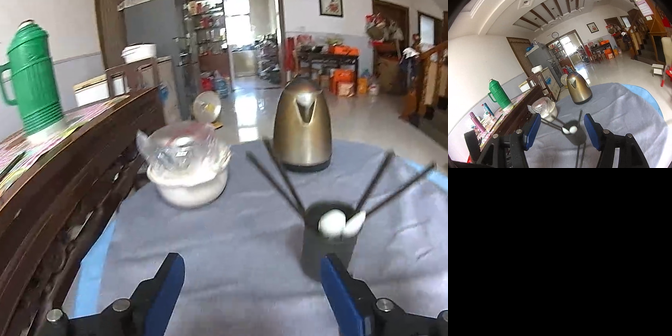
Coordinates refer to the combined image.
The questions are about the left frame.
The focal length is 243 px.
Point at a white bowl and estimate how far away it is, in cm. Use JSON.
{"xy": [190, 186], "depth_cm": 45.2}
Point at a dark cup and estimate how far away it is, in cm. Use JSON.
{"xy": [324, 245], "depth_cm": 28.5}
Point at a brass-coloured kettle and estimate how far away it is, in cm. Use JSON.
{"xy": [303, 129], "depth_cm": 52.5}
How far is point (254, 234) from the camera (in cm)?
42.6
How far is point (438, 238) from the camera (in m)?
0.361
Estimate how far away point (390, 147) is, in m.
2.010
